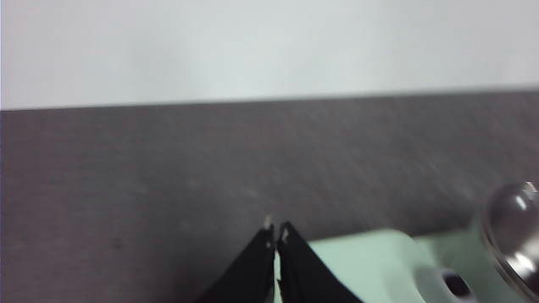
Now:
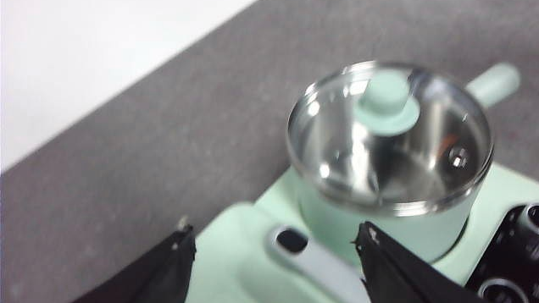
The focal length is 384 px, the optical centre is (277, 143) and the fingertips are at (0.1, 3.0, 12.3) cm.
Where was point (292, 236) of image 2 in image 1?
[459, 283]
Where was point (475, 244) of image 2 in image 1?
out of view
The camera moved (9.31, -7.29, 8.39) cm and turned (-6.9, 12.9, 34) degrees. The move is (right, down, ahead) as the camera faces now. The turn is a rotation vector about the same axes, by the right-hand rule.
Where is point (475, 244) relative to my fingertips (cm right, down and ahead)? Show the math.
In image 1: out of view, so can't triangulate
Depth by eye: about 32.5 cm
Right of the camera: about 16.6 cm
Down from the camera: about 8.5 cm
Offset = (right, down, depth) - fingertips = (16.6, 8.5, 32.5) - (0.1, 3.0, 12.3) = (16.5, 5.5, 20.2) cm
Between the fingers? no
